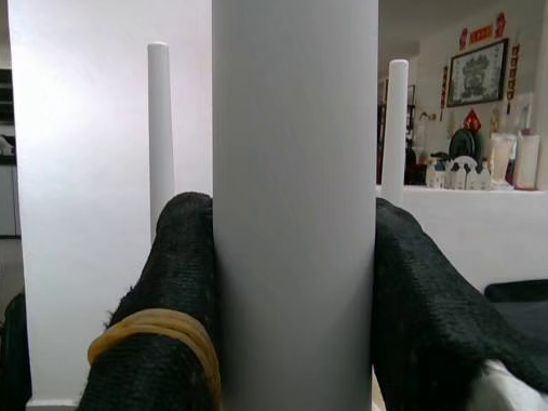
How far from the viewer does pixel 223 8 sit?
72 millimetres

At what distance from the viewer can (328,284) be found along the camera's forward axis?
73 millimetres

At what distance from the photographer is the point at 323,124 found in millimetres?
69

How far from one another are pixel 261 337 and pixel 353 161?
33 millimetres

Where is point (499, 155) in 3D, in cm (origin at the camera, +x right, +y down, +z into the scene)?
(61.3, -13.7, 124.1)

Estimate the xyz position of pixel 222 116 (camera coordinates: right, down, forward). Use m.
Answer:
(-0.009, -0.015, 0.075)

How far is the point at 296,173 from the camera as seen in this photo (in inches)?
2.74

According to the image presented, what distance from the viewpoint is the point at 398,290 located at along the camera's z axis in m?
0.07

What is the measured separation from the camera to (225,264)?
0.07m

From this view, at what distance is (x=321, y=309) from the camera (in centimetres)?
7.3

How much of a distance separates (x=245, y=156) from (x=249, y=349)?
0.03 m

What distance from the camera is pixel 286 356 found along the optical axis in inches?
2.90

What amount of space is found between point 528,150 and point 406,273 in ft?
4.50

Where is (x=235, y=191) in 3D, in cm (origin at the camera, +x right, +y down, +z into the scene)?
(-0.7, -0.2, 7.3)

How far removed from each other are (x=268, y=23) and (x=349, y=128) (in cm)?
2.1

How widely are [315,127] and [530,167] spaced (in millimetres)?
1382

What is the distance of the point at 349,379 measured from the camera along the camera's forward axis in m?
0.08

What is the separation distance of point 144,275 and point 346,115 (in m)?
0.04
